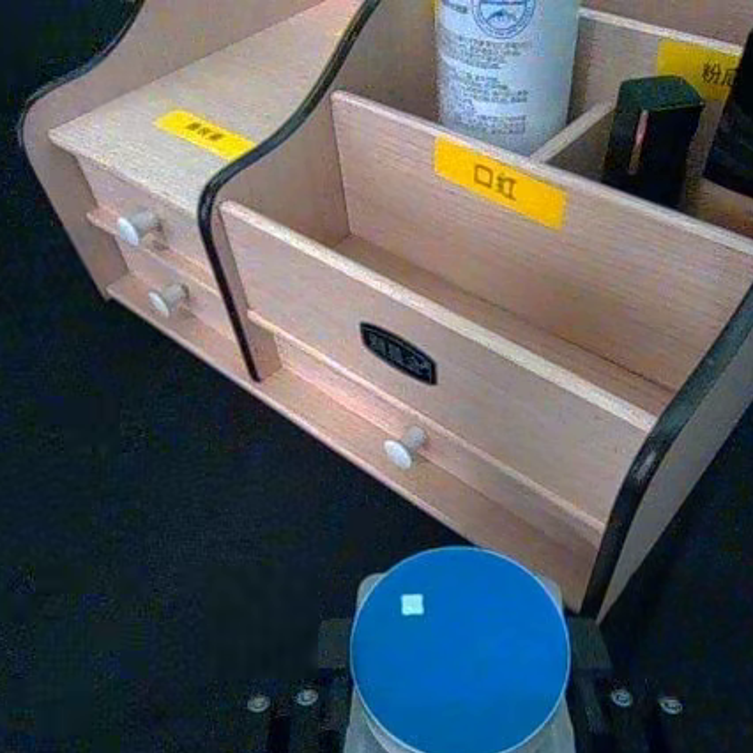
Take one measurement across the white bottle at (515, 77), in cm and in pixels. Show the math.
Actual span ≈ 4.4 cm
Opposite edges: (437, 77), (571, 77)
Span in pixels = 571 - 437 = 134 px
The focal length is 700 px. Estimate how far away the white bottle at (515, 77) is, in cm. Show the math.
Distance = focal length · actual span / span in pixels = 700 · 4.4 / 134 = 23.0 cm
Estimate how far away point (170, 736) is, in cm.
21.4
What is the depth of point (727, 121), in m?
0.183
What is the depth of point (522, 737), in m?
0.126
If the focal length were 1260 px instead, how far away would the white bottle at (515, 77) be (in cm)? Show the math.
Distance = focal length · actual span / span in pixels = 1260 · 4.4 / 134 = 41.4 cm
